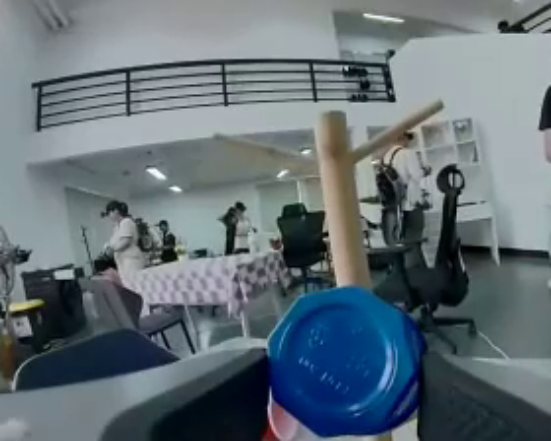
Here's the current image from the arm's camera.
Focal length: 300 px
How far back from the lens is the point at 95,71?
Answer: Its depth is about 423.8 cm.
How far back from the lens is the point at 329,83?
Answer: Its depth is about 492.8 cm.
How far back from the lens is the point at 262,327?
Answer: Its depth is about 274.7 cm.
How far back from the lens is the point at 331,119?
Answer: Its depth is about 16.9 cm.
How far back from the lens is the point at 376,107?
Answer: Its depth is about 481.9 cm.
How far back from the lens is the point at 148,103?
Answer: Its depth is about 440.1 cm.
